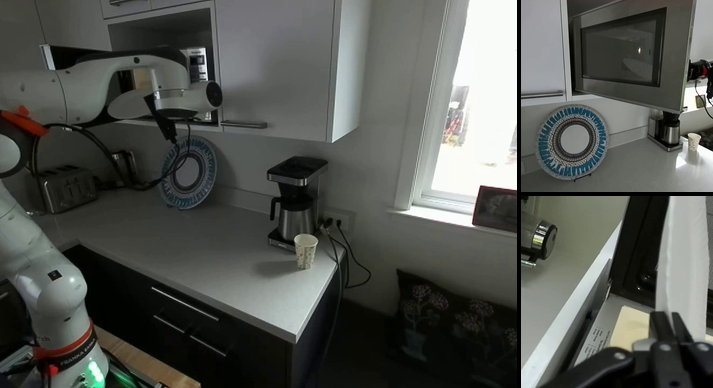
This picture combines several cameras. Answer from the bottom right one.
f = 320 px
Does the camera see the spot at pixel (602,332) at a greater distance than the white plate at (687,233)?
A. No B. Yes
B

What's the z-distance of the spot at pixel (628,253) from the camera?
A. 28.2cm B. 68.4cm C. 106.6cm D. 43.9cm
D

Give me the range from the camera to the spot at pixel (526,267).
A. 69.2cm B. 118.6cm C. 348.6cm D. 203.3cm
B

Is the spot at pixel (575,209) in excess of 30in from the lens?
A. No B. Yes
B

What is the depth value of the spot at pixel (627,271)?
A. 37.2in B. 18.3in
B

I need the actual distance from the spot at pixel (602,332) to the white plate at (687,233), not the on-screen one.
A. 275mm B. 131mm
A

